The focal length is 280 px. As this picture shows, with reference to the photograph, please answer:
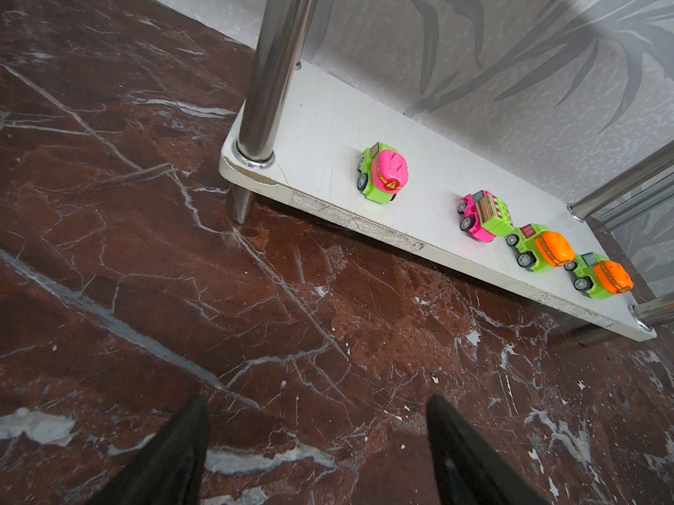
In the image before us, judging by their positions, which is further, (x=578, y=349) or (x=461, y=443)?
(x=578, y=349)

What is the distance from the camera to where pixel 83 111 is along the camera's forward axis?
0.232 meters

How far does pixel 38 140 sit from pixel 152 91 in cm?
11.6

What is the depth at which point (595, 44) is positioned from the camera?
0.473 m

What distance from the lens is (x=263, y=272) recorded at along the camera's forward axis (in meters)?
0.232

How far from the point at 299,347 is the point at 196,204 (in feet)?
0.463

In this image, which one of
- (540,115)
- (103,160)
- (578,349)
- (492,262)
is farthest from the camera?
(540,115)

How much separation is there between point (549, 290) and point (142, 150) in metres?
0.400

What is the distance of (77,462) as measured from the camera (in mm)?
132

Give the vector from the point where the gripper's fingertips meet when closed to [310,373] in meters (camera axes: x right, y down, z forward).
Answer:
(-0.014, 0.032, 0.113)

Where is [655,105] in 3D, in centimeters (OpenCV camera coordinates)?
(57.7, -25.1, 55.0)

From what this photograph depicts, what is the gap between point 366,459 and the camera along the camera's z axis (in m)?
0.194

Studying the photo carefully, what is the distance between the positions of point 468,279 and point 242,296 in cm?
27.0

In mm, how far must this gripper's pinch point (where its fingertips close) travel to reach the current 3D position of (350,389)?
129

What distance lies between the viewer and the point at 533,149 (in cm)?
61.2

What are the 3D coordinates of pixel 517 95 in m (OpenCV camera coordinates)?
(0.322, -0.264, 0.528)

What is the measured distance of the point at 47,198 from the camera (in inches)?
7.29

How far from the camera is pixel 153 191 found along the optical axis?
8.82 inches

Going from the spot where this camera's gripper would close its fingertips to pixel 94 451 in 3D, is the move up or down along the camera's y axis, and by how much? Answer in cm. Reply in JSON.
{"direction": "down", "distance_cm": 4.3}

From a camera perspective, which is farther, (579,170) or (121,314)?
(579,170)

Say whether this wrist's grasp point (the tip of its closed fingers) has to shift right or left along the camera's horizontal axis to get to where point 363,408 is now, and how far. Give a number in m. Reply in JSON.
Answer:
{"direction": "right", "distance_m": 0.025}

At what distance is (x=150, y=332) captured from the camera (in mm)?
173

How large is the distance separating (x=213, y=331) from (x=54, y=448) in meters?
0.088

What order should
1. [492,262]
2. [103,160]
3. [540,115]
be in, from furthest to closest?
[540,115]
[492,262]
[103,160]

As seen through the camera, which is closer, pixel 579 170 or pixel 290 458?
pixel 290 458

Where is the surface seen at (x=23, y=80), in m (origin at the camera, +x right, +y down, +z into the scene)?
(-0.263, -0.135, 0.222)

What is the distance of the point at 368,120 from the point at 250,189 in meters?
0.170
